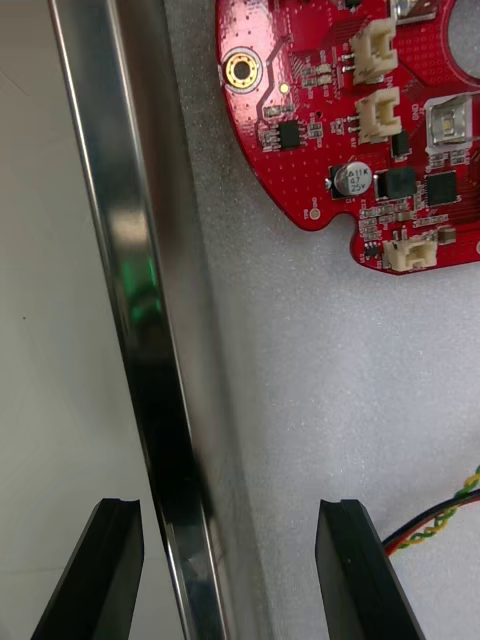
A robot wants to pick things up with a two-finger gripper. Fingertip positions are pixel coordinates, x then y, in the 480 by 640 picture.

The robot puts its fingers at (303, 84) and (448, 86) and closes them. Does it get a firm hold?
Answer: Yes

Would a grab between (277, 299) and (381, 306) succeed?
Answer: No

